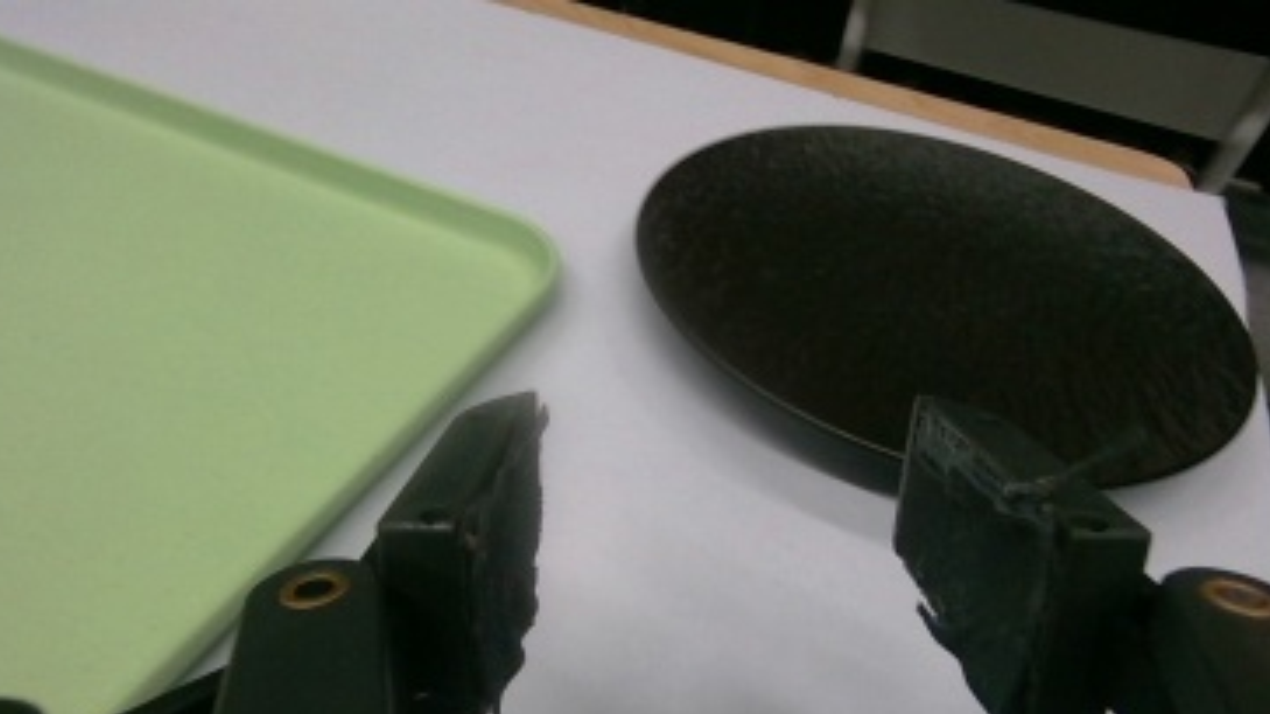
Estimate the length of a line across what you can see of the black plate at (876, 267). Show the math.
Actual span ≈ 20.1 cm
Edge pixels: (637, 229), (1255, 384)
Apparent span = sqrt((1255 - 637)^2 + (384 - 229)^2) = 637 px
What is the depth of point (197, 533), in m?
0.187
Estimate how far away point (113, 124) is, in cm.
32.4
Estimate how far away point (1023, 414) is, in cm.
22.8
